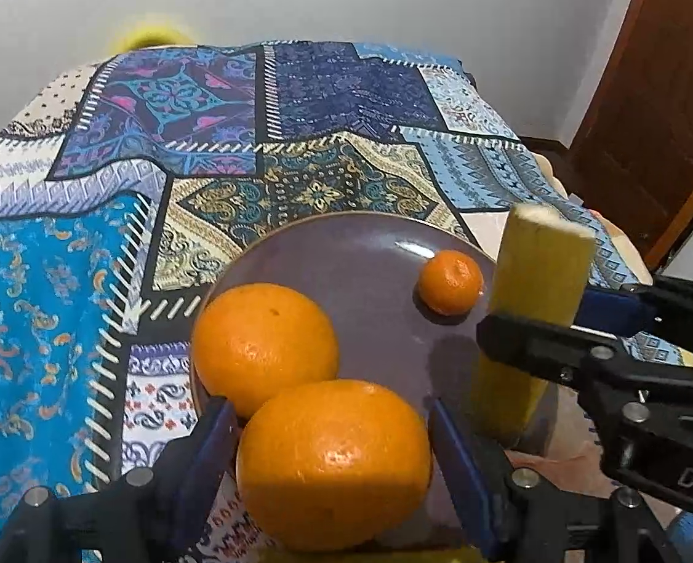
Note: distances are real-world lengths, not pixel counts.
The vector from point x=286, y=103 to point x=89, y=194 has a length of 23 cm.
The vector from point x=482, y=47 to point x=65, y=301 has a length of 166 cm.
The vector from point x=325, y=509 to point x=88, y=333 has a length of 15 cm.
